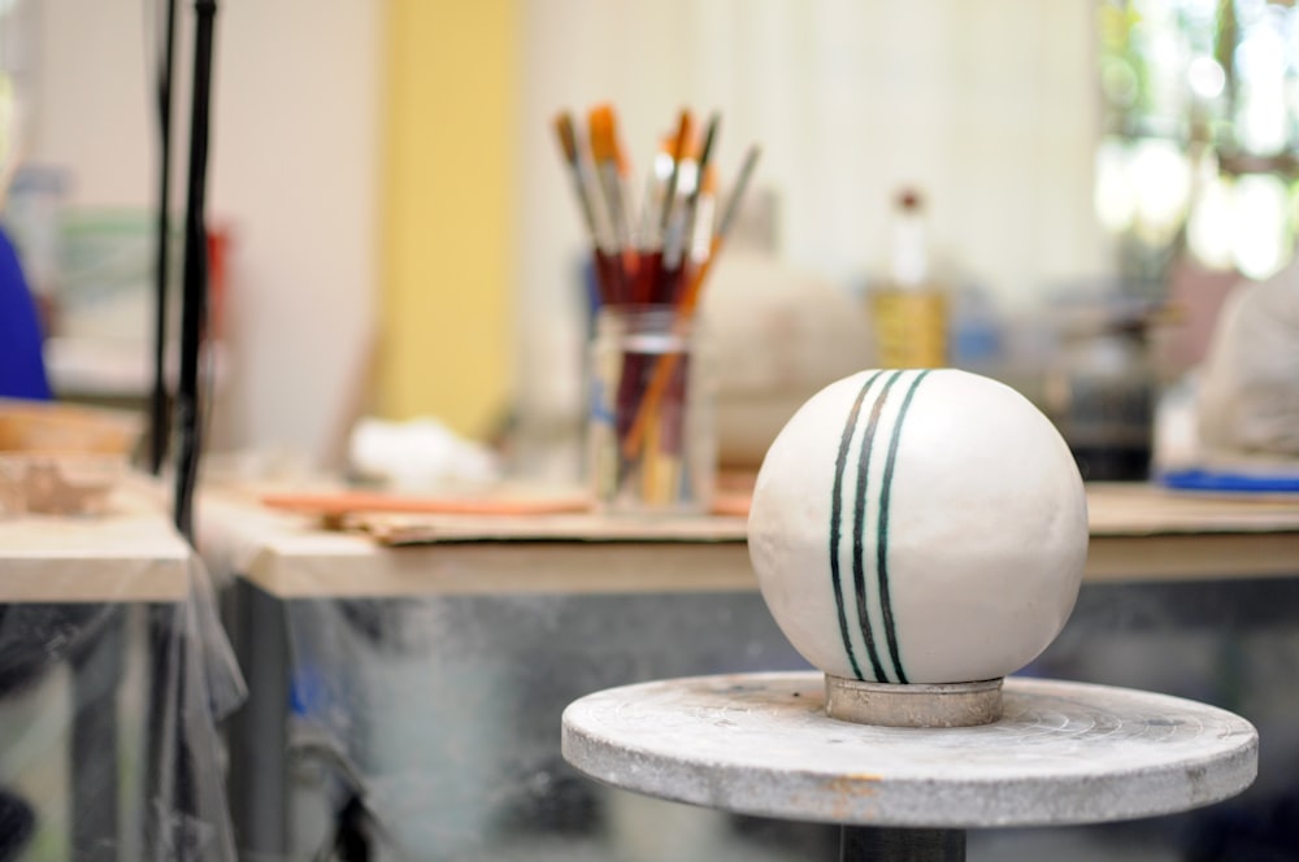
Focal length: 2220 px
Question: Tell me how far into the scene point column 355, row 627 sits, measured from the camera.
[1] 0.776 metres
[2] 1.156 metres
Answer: 2

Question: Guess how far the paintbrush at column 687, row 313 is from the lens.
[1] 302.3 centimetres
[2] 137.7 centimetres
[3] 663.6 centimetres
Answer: 2

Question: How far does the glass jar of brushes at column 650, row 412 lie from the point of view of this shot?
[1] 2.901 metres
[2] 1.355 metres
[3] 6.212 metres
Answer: 2

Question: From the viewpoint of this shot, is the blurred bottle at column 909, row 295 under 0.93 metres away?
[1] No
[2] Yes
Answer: 1

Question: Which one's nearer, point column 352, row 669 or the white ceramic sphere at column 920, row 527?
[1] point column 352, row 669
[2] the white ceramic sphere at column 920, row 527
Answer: 2

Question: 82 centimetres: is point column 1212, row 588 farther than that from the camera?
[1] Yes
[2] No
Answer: 1

